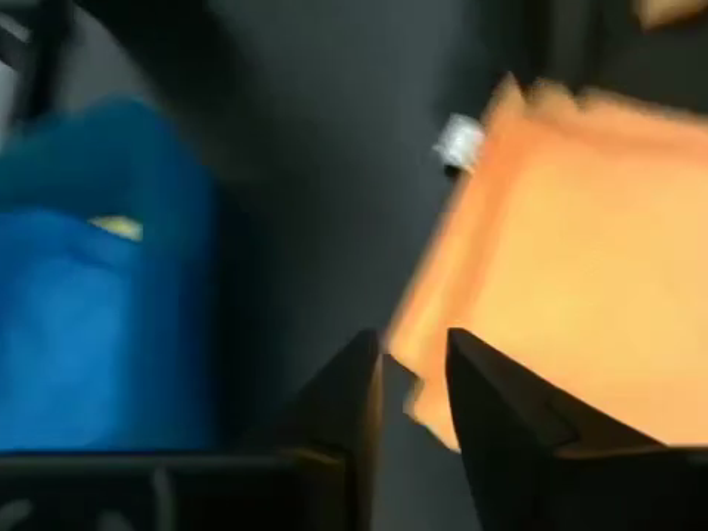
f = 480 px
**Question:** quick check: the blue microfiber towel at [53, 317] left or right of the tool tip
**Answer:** Left

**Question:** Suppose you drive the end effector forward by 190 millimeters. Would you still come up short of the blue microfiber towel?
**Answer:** Nope

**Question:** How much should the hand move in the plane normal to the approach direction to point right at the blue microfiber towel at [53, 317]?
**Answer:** Left: 168 millimeters, down: 47 millimeters

